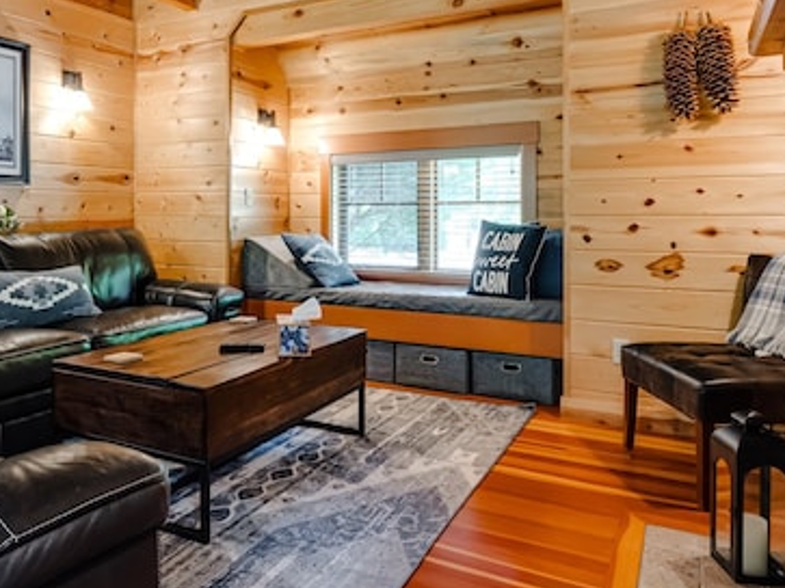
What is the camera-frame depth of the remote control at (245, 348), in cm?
249.4
